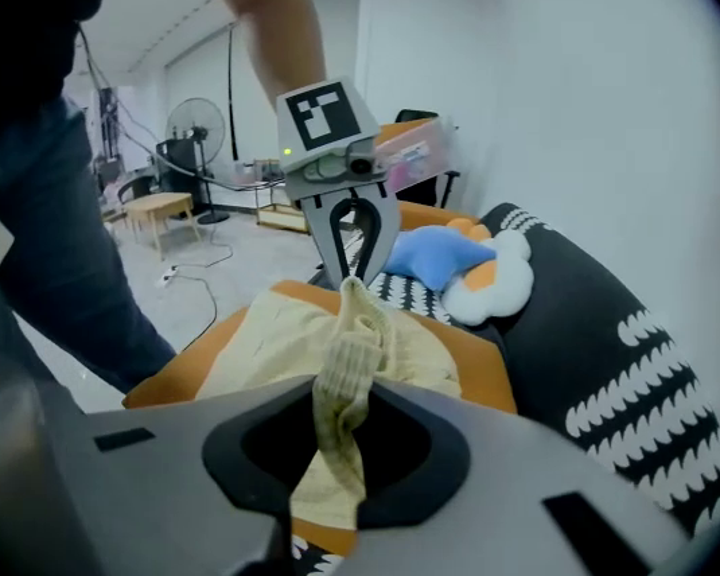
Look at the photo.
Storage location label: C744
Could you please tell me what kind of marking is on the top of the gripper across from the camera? It has a black and white square marker with a blocky pattern.
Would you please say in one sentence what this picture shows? It shows two grippers handling a pale yellow piece of cloth in a room with cushions, a fan and a person standing nearby.
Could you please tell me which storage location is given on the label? C744
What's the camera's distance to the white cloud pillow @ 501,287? around 0.44 m
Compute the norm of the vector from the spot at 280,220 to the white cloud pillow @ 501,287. around 1.89 m
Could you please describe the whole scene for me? A gripper in the foreground and a second gripper opposite it are holding a pale yellow piece of fabric over an orange surface. Beside them is a black and white patterned piece of furniture or fabric with colourful plush cushions, and a person in jeans stands on the left. The room behind has white walls, a standing fan and a small wooden table.
